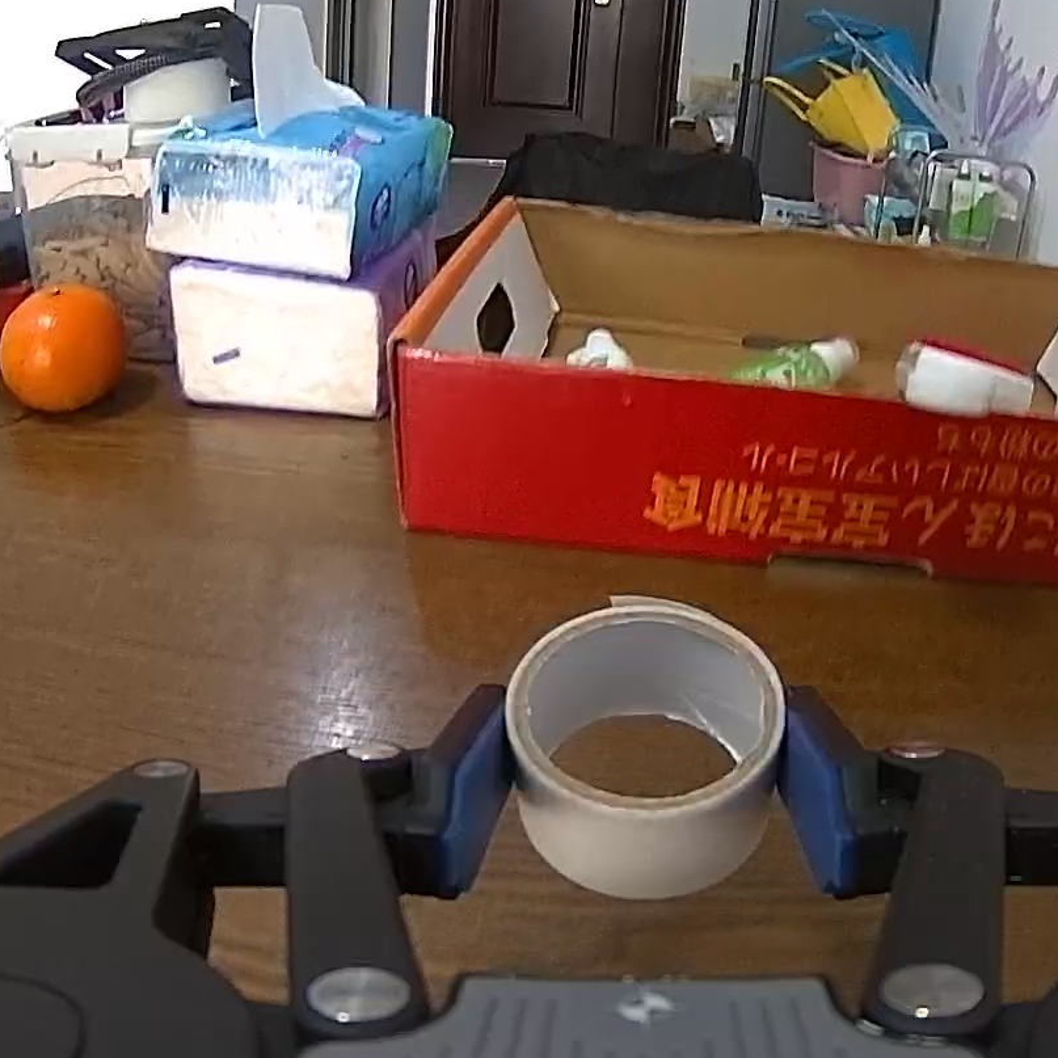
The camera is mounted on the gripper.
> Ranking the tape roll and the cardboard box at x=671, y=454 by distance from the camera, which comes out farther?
the cardboard box
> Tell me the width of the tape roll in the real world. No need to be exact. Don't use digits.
four centimetres
